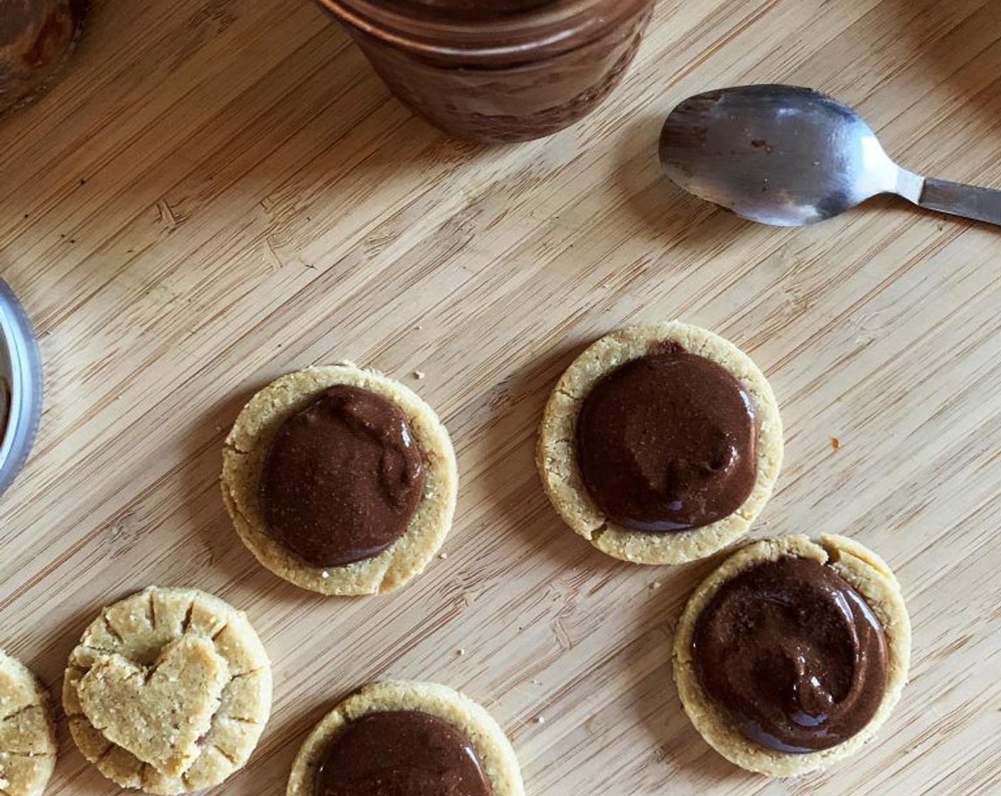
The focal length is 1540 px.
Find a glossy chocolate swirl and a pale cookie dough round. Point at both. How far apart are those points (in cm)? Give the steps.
Glossy chocolate swirl: at (792, 656), depth ≈ 34.8 cm
Pale cookie dough round: at (566, 445), depth ≈ 35.8 cm
Difference across the image ≈ 6.9 cm
Depth difference = 35.8 - 34.8 = 1.0 cm
Distance = √(difference across the image² + depth difference²) = √(6.9² + 1.0²) = 7.0 cm
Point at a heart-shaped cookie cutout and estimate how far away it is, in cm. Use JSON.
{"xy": [157, 702], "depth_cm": 35.1}
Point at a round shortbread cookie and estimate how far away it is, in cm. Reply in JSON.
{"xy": [859, 580], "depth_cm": 35.5}
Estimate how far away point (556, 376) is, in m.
0.362
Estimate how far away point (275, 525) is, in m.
0.353
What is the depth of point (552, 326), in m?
0.361
